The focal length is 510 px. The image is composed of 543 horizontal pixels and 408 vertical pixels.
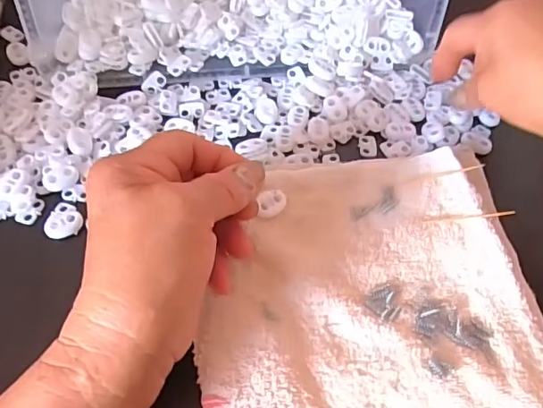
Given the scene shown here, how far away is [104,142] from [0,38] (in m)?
0.142

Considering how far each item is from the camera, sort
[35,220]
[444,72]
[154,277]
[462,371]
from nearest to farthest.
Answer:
[154,277]
[462,371]
[35,220]
[444,72]

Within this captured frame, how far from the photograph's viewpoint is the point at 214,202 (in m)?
0.235

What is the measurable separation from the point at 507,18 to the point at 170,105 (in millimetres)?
225

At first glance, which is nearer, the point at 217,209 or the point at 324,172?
the point at 217,209

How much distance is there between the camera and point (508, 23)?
0.924 ft

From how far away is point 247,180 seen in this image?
259mm

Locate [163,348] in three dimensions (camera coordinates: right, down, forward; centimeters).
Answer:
(-4.4, 6.0, 21.1)

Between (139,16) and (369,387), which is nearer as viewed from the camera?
(369,387)

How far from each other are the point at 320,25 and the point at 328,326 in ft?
0.803

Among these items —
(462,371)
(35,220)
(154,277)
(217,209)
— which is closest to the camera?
(154,277)

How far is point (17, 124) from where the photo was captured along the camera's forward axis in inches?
13.56

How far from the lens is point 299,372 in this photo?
0.259 meters

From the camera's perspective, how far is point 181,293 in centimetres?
21.2

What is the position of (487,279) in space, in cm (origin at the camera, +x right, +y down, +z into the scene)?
(12.6, 4.4, 29.7)

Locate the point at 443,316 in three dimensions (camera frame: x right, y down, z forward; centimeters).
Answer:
(9.5, 6.2, 28.3)

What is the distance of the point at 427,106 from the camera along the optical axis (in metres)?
0.387

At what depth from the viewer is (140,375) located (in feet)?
0.668

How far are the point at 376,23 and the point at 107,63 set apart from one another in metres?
0.210

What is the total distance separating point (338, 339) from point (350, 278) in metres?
0.038

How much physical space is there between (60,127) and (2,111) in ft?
0.143

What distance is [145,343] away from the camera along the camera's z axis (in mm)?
199
